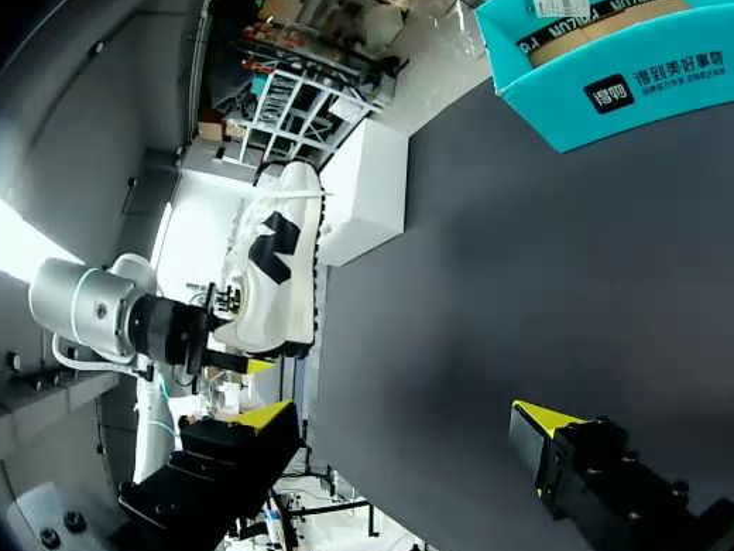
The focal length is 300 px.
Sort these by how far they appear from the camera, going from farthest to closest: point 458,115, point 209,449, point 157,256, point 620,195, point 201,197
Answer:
point 201,197 > point 157,256 > point 458,115 > point 620,195 > point 209,449

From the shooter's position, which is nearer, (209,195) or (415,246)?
(415,246)

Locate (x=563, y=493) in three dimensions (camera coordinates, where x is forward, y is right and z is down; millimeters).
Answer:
(47, 48, 55)

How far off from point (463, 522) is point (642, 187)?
1.887 ft

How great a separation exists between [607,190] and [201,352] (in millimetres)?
540

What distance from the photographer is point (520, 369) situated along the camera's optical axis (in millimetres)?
355

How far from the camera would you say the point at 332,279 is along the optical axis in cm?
105.3

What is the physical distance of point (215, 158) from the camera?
444.6cm

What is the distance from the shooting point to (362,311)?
0.808 m

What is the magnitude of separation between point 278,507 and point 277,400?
2.683 ft

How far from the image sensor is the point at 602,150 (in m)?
0.288

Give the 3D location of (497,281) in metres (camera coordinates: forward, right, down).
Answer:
(0.427, 0.201, 0.008)

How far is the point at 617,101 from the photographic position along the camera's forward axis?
213mm

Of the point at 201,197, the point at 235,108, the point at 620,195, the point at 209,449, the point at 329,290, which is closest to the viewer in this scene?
the point at 209,449

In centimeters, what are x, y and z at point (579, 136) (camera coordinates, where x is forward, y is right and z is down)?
(30.0, 28.4, -20.3)

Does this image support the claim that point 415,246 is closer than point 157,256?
Yes

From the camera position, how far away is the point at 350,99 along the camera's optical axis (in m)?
3.064

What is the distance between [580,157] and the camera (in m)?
0.320

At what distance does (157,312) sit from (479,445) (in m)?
0.474

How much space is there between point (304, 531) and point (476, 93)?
4998mm

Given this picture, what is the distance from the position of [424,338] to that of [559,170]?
38.7 centimetres

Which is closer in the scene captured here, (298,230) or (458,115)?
(298,230)

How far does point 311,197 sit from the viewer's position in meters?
0.373
